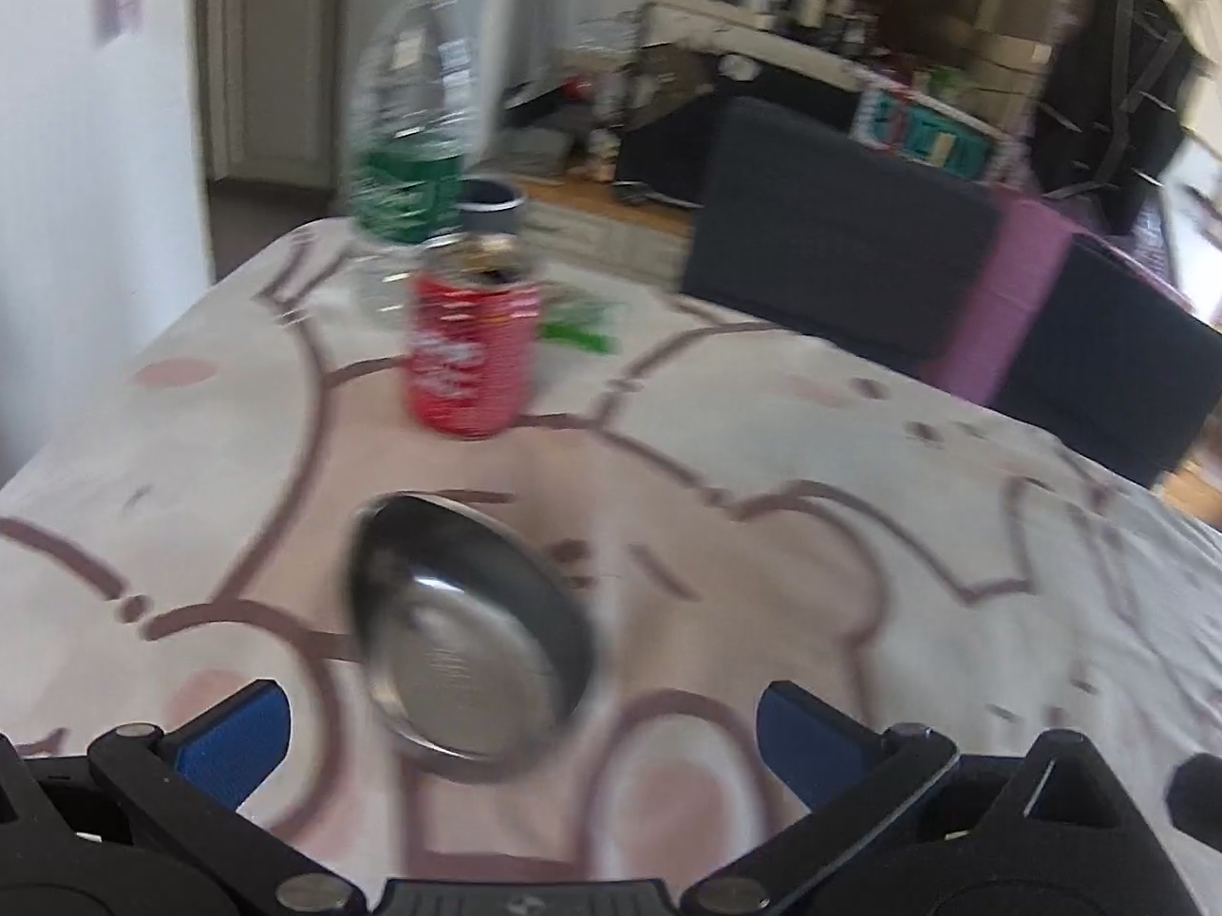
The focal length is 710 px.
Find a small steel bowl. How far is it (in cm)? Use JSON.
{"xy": [465, 637], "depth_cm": 27.1}
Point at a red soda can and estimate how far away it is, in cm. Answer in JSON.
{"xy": [473, 346], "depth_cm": 32.9}
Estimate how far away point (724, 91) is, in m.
1.61
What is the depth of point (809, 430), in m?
0.42
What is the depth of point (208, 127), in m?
1.97
